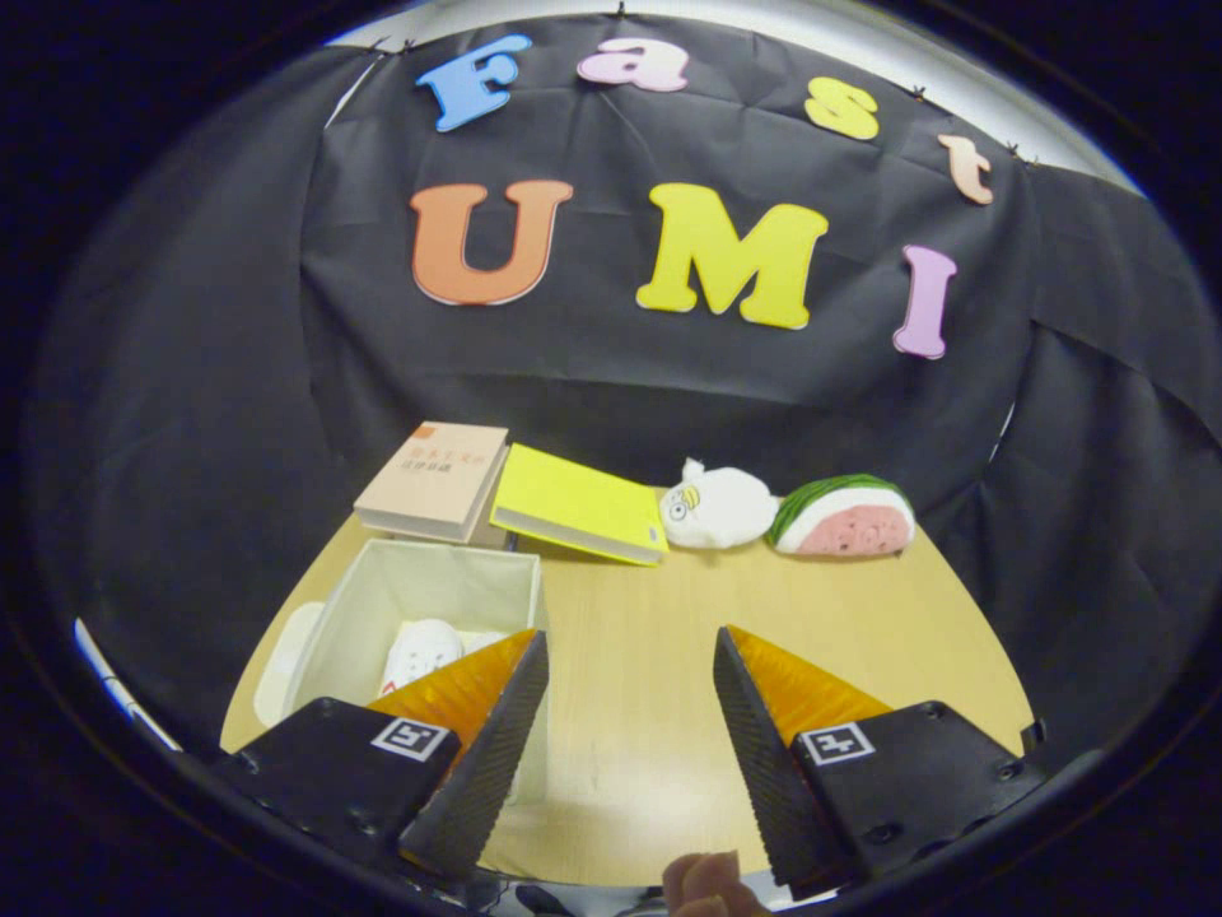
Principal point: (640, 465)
Give the position of the watermelon-slice plush in the camera frame (x right, y down, z forward), in millimetres. (335, 88, 604)
What are the camera-frame x, y, z coordinates of the small white plush toy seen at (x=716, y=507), in millimetres? The axes are x right, y down, z forward. (112, 63, 602)
